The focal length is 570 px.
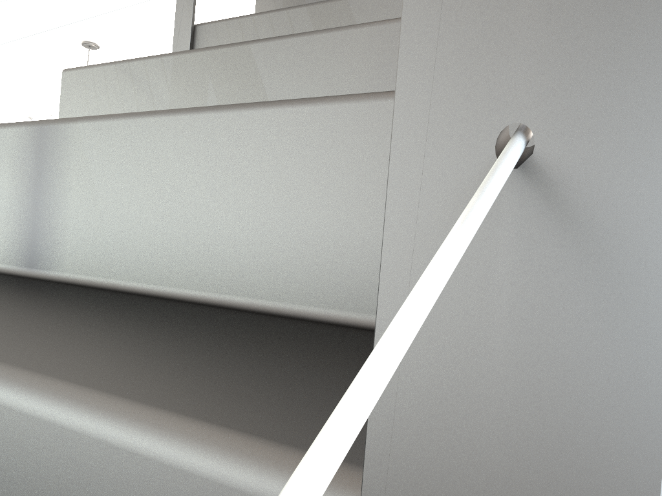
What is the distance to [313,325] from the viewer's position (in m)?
0.38

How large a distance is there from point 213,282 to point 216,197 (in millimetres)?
69

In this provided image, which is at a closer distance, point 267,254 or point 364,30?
point 267,254

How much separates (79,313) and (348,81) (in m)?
0.46

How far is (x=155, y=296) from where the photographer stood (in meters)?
0.49

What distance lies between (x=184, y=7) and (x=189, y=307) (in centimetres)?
94

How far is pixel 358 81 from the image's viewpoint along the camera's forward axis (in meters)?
0.69

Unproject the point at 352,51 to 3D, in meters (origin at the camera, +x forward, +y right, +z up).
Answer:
(0.69, 0.03, 0.26)

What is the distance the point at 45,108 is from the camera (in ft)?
14.6

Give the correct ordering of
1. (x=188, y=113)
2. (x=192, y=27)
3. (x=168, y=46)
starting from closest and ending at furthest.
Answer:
1. (x=188, y=113)
2. (x=192, y=27)
3. (x=168, y=46)

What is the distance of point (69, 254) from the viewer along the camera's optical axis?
0.56 metres

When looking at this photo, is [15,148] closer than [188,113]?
No

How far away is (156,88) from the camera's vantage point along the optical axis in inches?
33.9

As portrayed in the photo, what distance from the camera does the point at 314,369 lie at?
0.24 metres

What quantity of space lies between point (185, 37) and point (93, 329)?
102 cm

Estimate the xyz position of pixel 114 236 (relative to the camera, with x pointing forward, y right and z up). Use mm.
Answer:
(531, -201, 25)

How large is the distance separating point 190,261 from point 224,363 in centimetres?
26

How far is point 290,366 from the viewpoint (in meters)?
0.24

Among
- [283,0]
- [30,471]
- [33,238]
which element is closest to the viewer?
[30,471]

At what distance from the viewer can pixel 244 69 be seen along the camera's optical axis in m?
0.78

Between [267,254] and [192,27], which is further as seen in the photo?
[192,27]

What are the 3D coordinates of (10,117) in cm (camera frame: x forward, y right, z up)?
(423, -236, 108)

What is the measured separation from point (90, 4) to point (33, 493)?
8.92 ft
